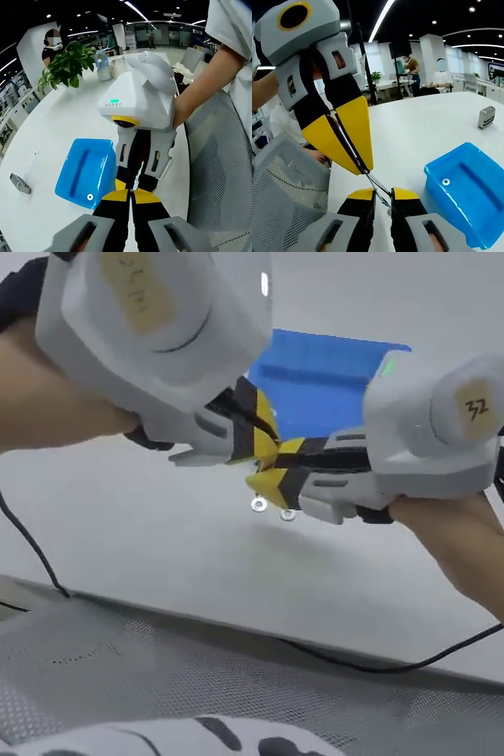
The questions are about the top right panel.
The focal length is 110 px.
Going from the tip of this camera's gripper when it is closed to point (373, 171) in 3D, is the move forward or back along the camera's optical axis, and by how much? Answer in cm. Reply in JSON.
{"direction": "forward", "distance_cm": 11.1}

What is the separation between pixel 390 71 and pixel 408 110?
396.2 centimetres

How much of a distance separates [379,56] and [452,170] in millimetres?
4515

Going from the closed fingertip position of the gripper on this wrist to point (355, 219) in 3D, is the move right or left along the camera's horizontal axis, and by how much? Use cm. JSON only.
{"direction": "left", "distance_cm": 2.3}

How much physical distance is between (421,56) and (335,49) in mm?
4884

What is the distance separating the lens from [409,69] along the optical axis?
2127 millimetres

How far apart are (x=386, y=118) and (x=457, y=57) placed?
529.7 centimetres

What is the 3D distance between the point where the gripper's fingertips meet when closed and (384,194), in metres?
0.075

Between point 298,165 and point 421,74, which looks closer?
point 298,165

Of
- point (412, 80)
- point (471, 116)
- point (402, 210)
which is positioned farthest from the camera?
point (412, 80)

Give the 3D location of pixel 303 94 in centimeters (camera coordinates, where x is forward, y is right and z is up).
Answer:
(6.5, -5.4, 2.3)

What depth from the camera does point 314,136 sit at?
2.48 inches

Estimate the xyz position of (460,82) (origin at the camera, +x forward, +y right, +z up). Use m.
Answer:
(2.086, 2.070, 1.167)

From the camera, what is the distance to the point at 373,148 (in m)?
0.307

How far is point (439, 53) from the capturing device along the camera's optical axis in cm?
285.8

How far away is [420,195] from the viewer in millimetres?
154

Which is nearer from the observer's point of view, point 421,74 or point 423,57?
point 423,57

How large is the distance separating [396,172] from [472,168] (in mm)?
168

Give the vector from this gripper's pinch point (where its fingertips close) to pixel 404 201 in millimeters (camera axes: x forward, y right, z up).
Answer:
(-52, 11, 13)

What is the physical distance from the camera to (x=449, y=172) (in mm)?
176

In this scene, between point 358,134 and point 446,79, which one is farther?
point 446,79

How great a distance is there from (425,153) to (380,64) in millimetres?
4324

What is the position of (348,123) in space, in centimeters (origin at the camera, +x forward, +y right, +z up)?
(6.7, -1.8, 0.2)

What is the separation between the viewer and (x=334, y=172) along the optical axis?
0.806 feet

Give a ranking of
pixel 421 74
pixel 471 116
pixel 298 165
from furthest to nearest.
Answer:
pixel 421 74 > pixel 471 116 > pixel 298 165

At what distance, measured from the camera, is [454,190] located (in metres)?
0.138

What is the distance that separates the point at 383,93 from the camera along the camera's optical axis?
2.499m
